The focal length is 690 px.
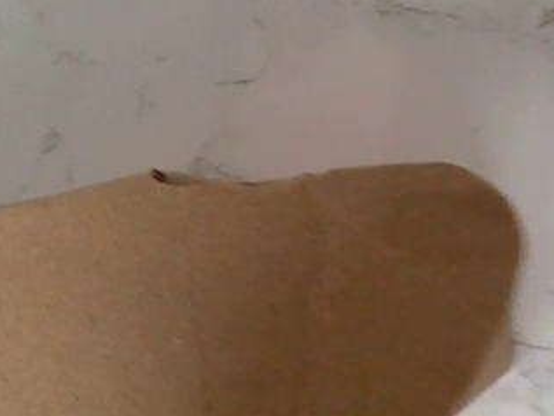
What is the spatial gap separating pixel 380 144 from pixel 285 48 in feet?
0.174

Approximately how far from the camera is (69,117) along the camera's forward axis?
0.323 meters

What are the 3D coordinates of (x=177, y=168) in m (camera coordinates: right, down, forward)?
(-0.041, -0.016, 0.292)

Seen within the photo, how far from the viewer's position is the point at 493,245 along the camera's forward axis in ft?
0.718

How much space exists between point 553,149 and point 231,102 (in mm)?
124

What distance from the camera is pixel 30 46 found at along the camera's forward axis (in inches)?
13.17

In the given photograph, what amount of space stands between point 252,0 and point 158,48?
0.157 ft

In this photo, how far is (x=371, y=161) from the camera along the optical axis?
0.248 metres

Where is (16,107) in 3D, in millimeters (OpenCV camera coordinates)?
(-122, -46, 340)

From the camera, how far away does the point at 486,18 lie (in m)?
0.227

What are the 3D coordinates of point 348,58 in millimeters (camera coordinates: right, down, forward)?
(26, -53, 252)

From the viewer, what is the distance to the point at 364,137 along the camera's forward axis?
0.249 metres

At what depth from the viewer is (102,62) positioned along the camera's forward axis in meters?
0.312

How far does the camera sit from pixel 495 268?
0.218 metres

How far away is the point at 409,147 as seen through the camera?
0.240m

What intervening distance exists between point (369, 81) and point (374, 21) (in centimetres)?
2.0
